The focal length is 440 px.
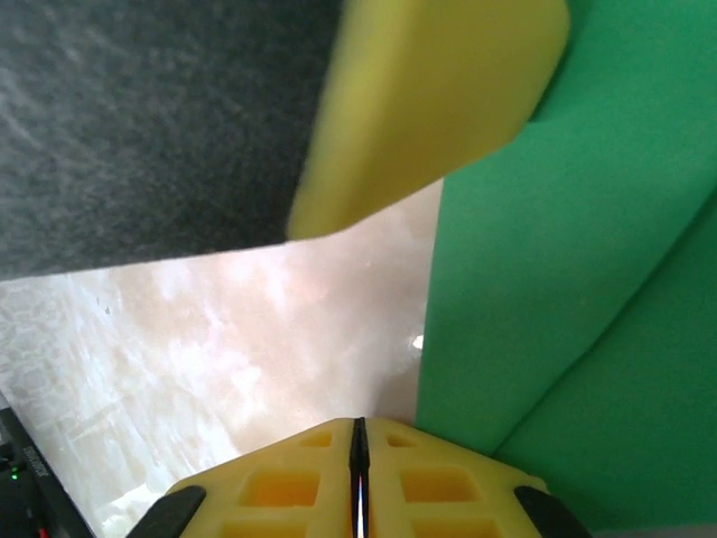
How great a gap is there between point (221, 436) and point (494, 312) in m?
0.109

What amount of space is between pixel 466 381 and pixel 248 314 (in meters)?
0.065

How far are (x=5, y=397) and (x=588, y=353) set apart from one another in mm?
519

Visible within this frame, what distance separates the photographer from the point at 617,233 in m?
0.055

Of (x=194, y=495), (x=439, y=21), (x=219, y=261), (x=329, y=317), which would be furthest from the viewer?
(x=219, y=261)

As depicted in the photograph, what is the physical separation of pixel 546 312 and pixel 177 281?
115 millimetres

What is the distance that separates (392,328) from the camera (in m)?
0.086

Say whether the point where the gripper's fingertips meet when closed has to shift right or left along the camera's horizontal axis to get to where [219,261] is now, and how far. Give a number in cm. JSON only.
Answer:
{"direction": "left", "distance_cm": 3.9}

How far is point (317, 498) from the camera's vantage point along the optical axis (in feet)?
0.200

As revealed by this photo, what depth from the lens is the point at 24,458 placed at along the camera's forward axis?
0.354 m

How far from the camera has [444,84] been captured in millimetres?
37

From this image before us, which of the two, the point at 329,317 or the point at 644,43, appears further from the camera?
the point at 329,317

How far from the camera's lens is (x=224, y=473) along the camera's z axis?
68 millimetres

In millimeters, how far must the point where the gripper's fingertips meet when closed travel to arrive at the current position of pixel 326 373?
17

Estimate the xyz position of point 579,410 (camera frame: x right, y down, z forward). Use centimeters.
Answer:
(3.2, 2.0, 6.2)

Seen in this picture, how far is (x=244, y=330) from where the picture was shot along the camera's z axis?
120mm

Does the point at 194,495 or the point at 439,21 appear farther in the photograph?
the point at 194,495

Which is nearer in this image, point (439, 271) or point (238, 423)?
point (439, 271)

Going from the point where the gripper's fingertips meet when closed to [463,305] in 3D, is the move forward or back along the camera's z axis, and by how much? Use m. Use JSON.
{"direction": "back", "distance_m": 0.022}

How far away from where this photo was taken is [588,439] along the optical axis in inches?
2.46

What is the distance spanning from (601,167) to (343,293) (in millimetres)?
53

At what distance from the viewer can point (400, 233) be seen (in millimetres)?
80

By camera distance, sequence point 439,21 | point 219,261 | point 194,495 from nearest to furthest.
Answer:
point 439,21 → point 194,495 → point 219,261

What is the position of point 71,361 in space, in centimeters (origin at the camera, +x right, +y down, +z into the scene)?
(-15.8, 4.8, 23.9)

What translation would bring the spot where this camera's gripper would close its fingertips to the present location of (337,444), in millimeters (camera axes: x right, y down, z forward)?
(-4, -6, -16)

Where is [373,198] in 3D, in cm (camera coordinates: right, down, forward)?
(0.1, -0.7, 4.1)

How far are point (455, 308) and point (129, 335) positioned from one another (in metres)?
0.151
